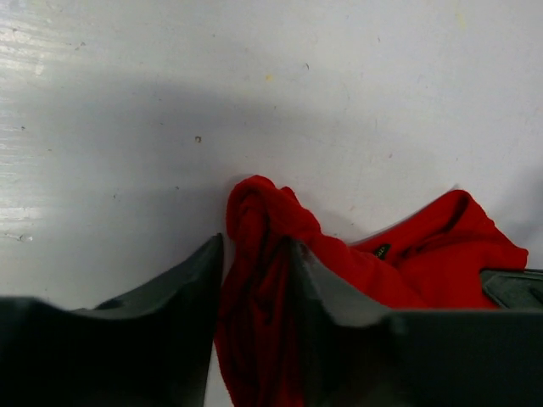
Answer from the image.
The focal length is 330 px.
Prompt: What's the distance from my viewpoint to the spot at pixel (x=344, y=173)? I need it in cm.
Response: 19.2

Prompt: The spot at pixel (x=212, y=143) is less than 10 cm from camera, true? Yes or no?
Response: No

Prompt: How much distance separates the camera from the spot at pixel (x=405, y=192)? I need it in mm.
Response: 225

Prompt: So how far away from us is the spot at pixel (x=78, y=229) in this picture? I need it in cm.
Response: 12.9

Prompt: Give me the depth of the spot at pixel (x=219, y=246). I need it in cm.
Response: 13.2

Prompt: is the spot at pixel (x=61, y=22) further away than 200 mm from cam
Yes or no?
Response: No

